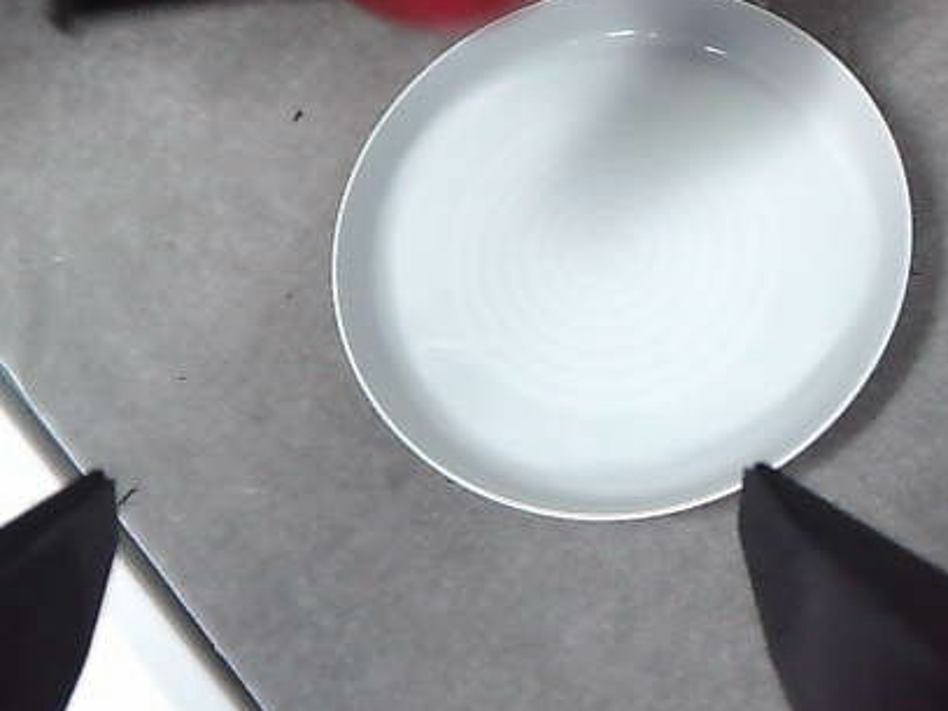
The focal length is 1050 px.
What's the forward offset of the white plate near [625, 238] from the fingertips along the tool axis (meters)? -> 0.224 m
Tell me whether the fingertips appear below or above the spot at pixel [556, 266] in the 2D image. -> below
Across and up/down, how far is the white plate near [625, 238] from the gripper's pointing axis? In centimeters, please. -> right 6.5 cm; down 5.2 cm
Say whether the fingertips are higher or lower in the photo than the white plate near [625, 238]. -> lower
